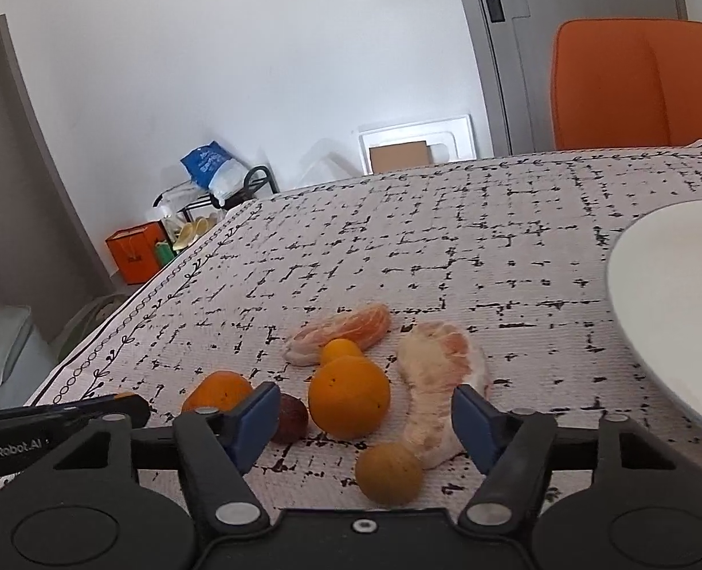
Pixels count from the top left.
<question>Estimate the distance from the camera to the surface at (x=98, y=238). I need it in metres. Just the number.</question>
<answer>2.4</answer>
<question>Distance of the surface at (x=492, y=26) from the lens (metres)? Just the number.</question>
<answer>1.3</answer>
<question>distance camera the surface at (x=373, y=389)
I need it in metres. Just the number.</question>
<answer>0.2</answer>
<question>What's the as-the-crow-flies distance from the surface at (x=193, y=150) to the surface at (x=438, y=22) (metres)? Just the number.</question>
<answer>1.2</answer>
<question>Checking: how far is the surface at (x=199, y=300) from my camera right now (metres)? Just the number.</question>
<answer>0.4</answer>
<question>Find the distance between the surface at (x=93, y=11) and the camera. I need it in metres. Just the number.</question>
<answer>1.6</answer>
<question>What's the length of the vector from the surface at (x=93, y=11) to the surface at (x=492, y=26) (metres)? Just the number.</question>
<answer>2.0</answer>
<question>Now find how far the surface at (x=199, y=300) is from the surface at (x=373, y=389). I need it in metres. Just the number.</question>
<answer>0.2</answer>
